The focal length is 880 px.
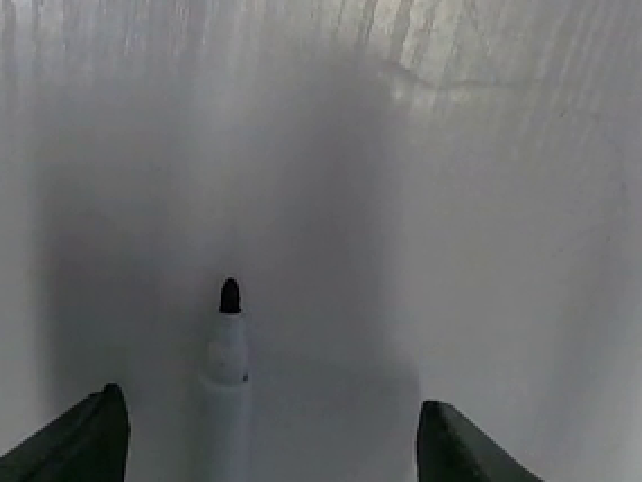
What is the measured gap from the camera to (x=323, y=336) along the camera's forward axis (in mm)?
152

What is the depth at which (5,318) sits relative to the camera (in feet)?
0.474

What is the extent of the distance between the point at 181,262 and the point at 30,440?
0.040 meters

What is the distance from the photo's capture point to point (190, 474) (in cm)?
15.7

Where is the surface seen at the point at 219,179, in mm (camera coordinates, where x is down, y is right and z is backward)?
(-10, -16, -141)

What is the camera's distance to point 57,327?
0.479 ft

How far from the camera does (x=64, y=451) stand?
113 mm

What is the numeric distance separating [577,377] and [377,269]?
0.044m

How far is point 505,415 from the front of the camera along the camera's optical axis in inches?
6.32

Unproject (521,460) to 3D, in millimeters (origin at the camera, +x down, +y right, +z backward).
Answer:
(42, 38, -164)

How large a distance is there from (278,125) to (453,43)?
0.098 ft

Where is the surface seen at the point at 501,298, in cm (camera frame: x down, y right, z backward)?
(1.0, 3.1, -15.3)

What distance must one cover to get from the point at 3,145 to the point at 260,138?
39 millimetres

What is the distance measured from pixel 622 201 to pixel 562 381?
34 mm

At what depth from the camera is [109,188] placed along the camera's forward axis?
0.140m

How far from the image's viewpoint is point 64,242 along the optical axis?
0.465 ft

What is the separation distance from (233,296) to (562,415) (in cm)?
6.6

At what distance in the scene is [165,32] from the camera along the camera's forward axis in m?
0.134

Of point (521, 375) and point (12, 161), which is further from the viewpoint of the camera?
point (521, 375)
